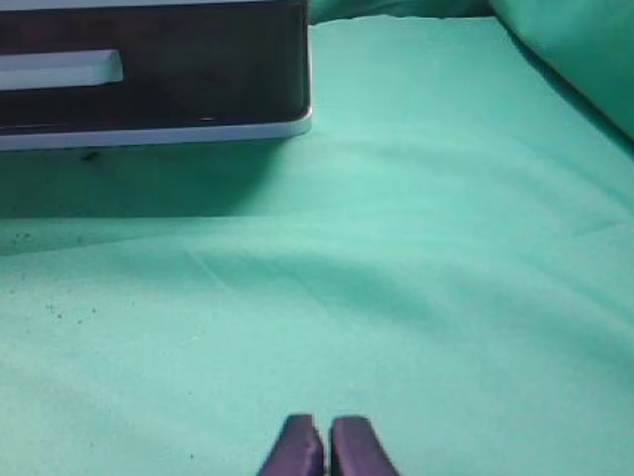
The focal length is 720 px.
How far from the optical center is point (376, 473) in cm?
9.4

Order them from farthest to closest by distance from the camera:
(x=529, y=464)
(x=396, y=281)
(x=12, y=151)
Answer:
(x=12, y=151)
(x=396, y=281)
(x=529, y=464)

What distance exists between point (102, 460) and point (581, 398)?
188mm

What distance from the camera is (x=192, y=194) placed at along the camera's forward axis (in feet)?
1.403

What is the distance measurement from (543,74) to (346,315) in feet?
0.998

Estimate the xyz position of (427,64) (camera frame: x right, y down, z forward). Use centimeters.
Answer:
(8.7, -13.6, 57.0)

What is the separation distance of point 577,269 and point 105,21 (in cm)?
29.5

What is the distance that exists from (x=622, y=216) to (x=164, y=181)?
10.34 inches

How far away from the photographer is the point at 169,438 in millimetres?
281

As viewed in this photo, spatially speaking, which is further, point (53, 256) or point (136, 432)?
point (53, 256)

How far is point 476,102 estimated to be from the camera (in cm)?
51.2

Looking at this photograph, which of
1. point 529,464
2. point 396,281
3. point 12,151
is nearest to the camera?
point 529,464

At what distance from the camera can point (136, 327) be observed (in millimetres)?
334

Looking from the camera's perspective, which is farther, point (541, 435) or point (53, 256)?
point (53, 256)

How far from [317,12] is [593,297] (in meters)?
0.431

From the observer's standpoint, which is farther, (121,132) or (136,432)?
(121,132)

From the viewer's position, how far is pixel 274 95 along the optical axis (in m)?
0.466

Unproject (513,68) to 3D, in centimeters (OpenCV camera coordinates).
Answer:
(15.0, -12.9, 55.5)

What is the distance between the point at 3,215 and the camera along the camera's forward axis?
1.365 feet

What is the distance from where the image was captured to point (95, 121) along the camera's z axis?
0.468 metres

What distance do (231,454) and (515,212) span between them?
213 mm

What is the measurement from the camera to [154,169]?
45.3 centimetres

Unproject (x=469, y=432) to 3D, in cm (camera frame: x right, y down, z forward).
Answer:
(5.8, 7.5, 27.7)
